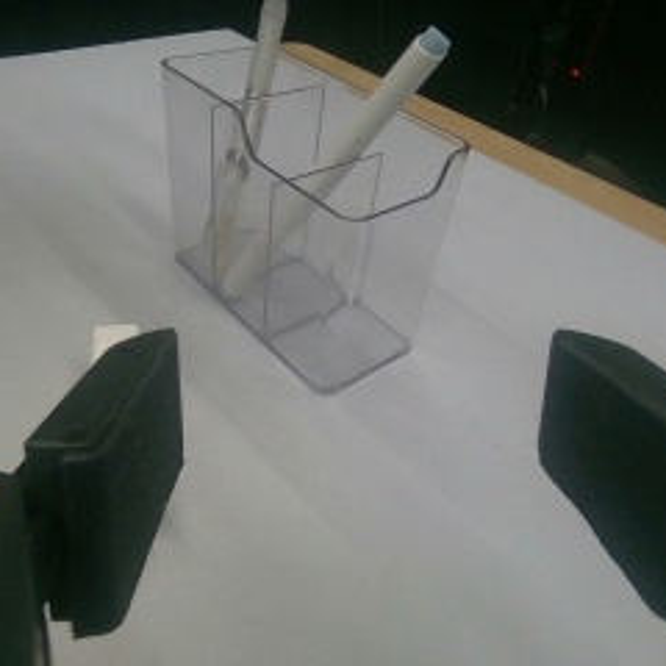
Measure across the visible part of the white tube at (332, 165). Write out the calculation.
Actual size: about 14.0 cm
Edge pixels: (227, 294), (440, 34)
Apparent size = sqrt((440 - 227)^2 + (294 - 34)^2) = 336 px
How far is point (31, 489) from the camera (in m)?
0.067
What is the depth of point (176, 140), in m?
0.272
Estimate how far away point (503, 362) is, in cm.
28.7
